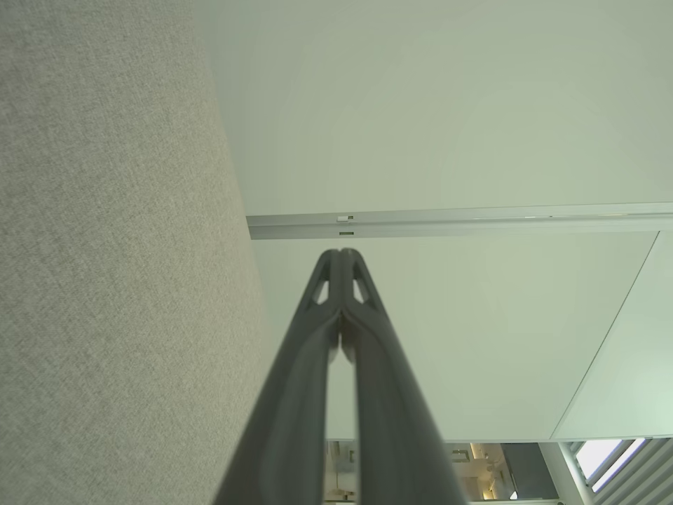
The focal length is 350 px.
Identify whichever of the point at (636, 395) and the point at (560, 141) lies farther from the camera.

the point at (636, 395)

Identify whichever of the point at (603, 41) and the point at (195, 32) lies farther from the camera.

the point at (603, 41)

Identify whichever of the point at (226, 306) and the point at (266, 39) lies farther from the camera.

the point at (266, 39)

How far does the point at (582, 73) lie from the point of view of this shot? No need to be exact.

23 in

How far is it from the point at (603, 41) over to the point at (560, 141)? No need to be exact.

7 in

